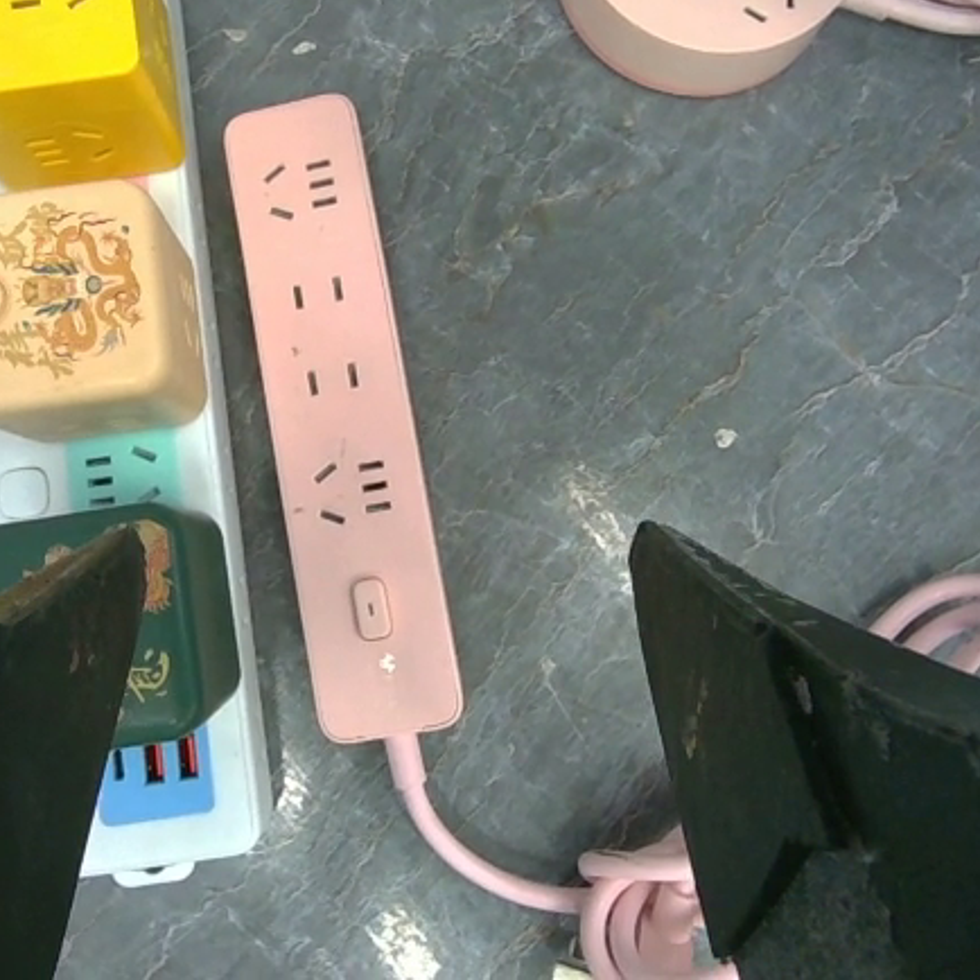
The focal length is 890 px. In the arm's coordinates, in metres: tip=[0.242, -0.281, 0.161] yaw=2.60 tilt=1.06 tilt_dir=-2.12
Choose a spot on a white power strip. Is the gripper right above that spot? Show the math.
White power strip: pixel (19, 477)
Going straight down, the gripper lands at: (393, 573)
Offset right in the image ≈ -0.114 m
Offset up in the image ≈ 0.029 m
Image right, in the arm's axes = (cos(yaw), sin(yaw)) = (cos(2.60), sin(2.60)) = (-0.857, 0.516)
Image up, in the arm's axes = (-sin(yaw), cos(yaw)) = (-0.516, -0.857)
Move = offset right · image right + offset up · image up = -0.114 · (-0.857, 0.516) + 0.029 · (-0.516, -0.857) = (0.083, -0.084) m
New position = tip + move = (0.242, -0.281) + (0.083, -0.084) = (0.325, -0.365) m
Length of the move = √(0.083² + (-0.084)²) = 0.118 m
Lined up (within 0.02 m)? 0.118 ≥ 0.02, so no
